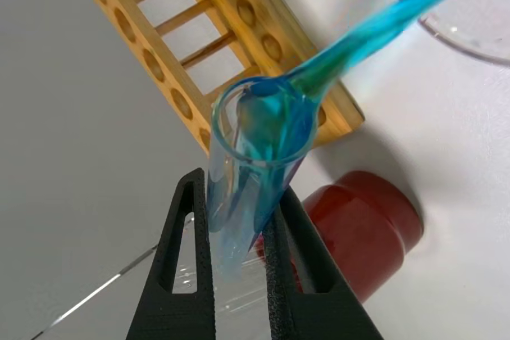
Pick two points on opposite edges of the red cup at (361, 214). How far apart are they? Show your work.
Real size ~ 7.2 cm
Edge pixels: (339, 179), (396, 270)
Size in pixels = sqrt((396 - 339)**2 + (270 - 179)**2) = 107 px
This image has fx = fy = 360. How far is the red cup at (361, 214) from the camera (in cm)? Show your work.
Depth = focal length * real size / size in pixels = 360 * 7.2 / 107 = 24.2 cm
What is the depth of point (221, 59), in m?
0.334
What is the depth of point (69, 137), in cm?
41.3
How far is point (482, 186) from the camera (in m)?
0.186
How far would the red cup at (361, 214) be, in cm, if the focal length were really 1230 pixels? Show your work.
Depth = focal length * real size / size in pixels = 1230 * 7.2 / 107 = 82.8 cm
